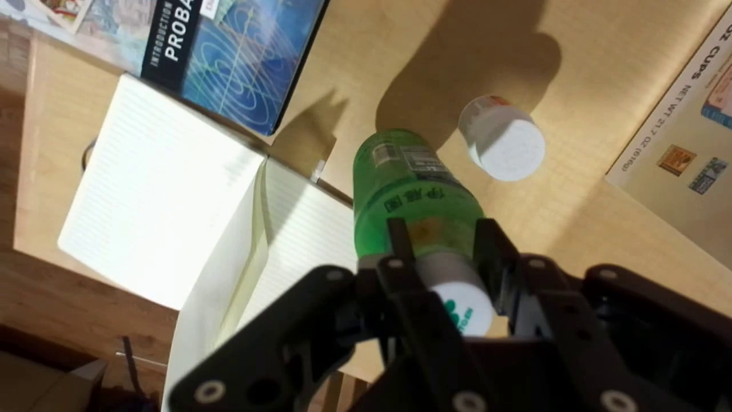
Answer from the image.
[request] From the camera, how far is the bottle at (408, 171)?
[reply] Depth: 0.210 meters.
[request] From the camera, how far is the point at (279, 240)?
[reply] Depth: 0.410 meters.
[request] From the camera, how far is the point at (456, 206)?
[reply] Depth: 0.182 meters.
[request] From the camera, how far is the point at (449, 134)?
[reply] Depth: 0.371 meters.
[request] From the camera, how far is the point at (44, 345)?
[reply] Depth: 1.563 meters.
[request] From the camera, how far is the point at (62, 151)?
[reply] Depth: 0.399 meters.
